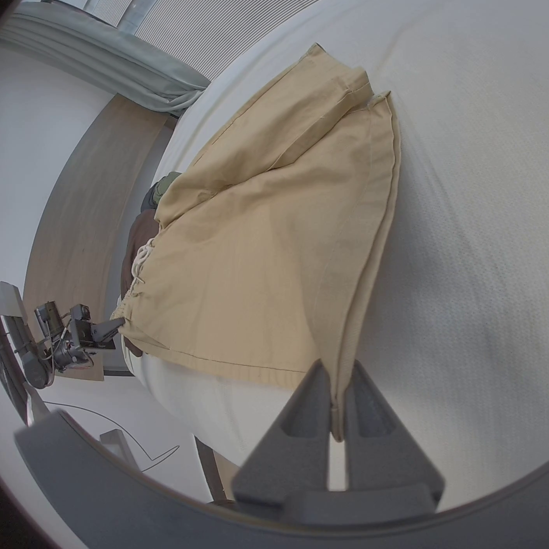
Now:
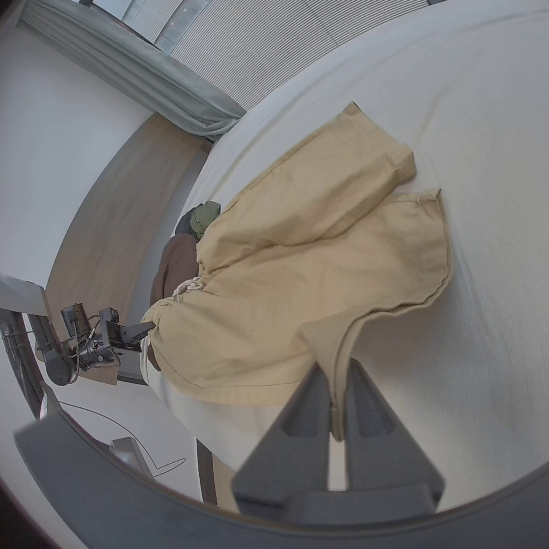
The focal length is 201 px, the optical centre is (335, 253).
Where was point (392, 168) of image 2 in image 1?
[342, 90]
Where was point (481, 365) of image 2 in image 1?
[466, 296]
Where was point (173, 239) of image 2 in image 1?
[139, 217]
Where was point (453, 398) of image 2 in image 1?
[434, 343]
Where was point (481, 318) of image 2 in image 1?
[460, 236]
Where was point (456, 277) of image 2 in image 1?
[425, 192]
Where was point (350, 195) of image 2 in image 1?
[301, 123]
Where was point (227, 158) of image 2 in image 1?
[191, 128]
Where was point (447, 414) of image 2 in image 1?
[428, 365]
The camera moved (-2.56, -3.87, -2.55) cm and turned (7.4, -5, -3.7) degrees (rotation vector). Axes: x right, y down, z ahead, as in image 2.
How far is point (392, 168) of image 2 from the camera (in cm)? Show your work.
Match in image 1: (342, 90)
Lens distortion: too large to triangulate
Depth by eye: about 19.3 cm
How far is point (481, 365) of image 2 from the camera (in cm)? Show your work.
Match in image 1: (466, 296)
Lens distortion: too large to triangulate
Depth by eye: about 11.0 cm
